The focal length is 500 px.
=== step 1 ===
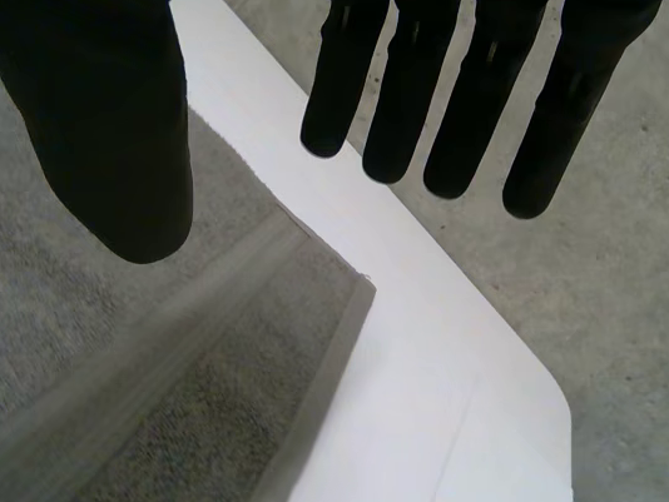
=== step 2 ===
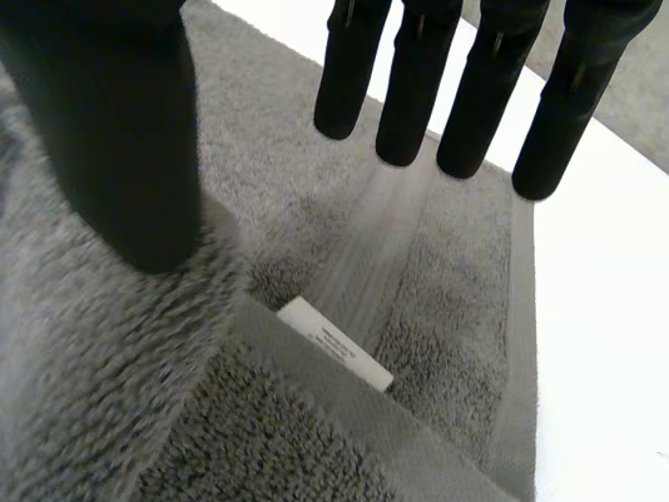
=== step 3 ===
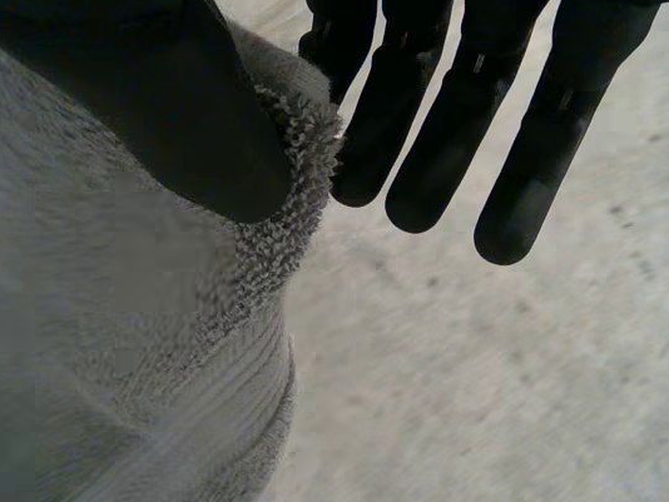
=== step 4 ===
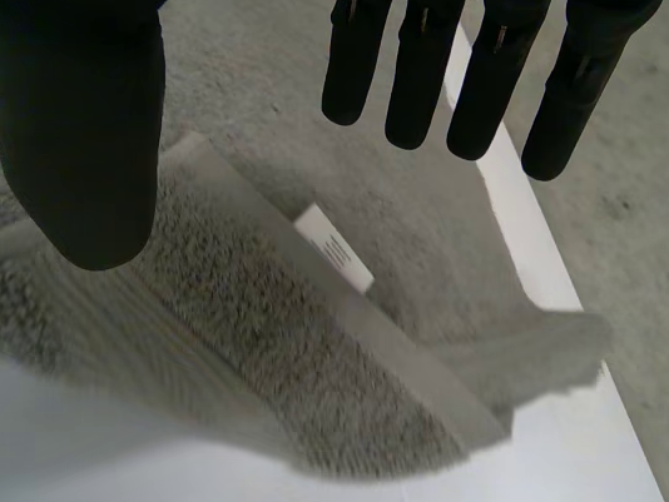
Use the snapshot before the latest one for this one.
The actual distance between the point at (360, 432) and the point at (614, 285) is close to 23 cm.
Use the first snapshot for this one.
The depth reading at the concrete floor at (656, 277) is 51 cm.
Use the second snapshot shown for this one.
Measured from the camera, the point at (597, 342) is 25 cm away.
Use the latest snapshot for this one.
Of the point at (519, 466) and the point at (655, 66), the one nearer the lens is the point at (519, 466).
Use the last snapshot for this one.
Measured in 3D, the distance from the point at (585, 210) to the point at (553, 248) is 5 cm.
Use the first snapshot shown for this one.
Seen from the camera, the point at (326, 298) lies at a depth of 35 cm.
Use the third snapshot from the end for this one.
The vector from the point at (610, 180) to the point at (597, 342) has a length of 22 cm.
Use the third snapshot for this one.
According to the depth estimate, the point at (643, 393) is 35 cm from the camera.
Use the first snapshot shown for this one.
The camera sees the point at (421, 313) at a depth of 44 cm.
